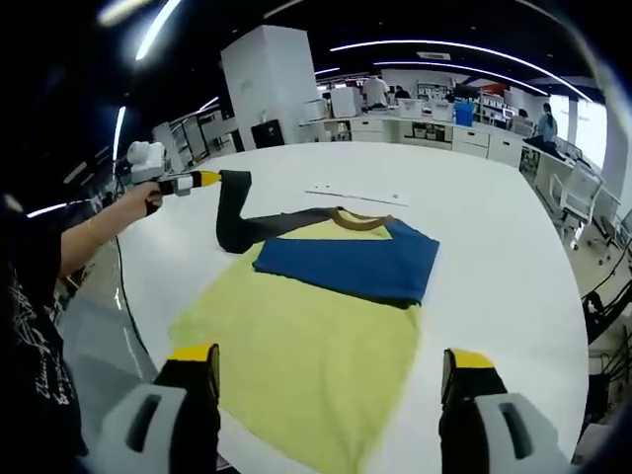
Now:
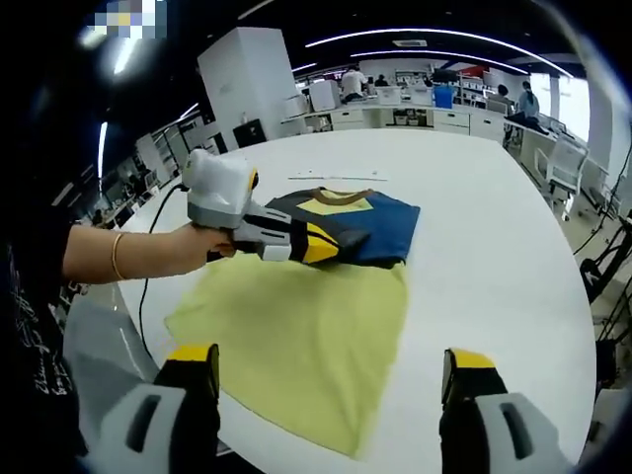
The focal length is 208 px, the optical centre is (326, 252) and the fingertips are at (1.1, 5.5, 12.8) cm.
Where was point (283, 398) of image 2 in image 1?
[285, 424]
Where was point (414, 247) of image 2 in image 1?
[429, 286]
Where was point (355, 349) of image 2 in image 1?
[361, 385]
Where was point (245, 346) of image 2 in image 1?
[249, 367]
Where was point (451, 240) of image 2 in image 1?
[466, 281]
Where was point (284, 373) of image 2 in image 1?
[288, 400]
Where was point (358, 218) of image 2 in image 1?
[376, 248]
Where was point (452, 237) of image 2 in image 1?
[468, 277]
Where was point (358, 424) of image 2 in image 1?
[356, 457]
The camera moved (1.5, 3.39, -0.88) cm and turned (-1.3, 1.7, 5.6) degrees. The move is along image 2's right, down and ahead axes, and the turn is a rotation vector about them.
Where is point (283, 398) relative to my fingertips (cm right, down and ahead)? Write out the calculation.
Same point in image 1: (285, 424)
Lens distortion: too large to triangulate
Estimated depth: about 17.6 cm
Right of the camera: about -4.4 cm
Down from the camera: about 15.3 cm
Offset = (right, down, depth) - fingertips = (-4.4, 15.3, 17.6) - (1.1, 5.5, 12.8) = (-5.5, 9.8, 4.8) cm
Between the fingers? no
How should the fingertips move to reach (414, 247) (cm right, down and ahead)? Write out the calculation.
Same point in image 1: (429, 286)
Lens distortion: too large to triangulate
Estimated depth: about 29.2 cm
Right of the camera: about 13.1 cm
Down from the camera: about -0.7 cm
Offset = (right, down, depth) - fingertips = (13.1, -0.7, 29.2) - (1.1, 5.5, 12.8) = (12.0, -6.2, 16.4) cm
Between the fingers? no
